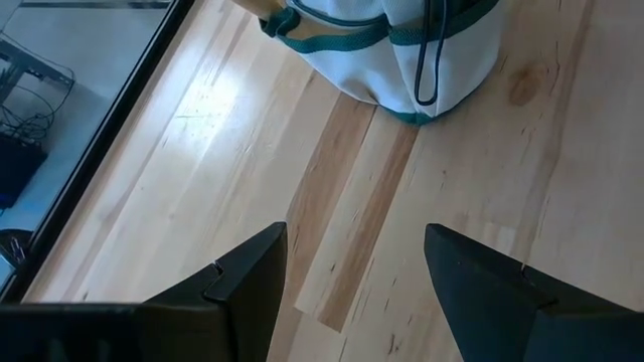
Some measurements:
Please verify whether the lens is less than 0.4 m from pixel (356, 291). Write 1 for yes and 0 for no.
Answer: 1
How much greater is the camera distance to pixel (57, 76) than to pixel (85, 239)? No need to be exact. Reply in plain English.
Answer: Taking pixel (85, 239) as the reference, pixel (57, 76) is farther away by 2.21 m.
Who's farther from the camera here, pixel (223, 16) or pixel (314, 198)? Reply in plain English.
Answer: Of the pair pixel (223, 16) and pixel (314, 198), the one farther out is pixel (223, 16).
depth of pixel (236, 126)
No need to be exact. Reply in plain English.
Answer: Pixel (236, 126) sits 0.37 m from the camera.
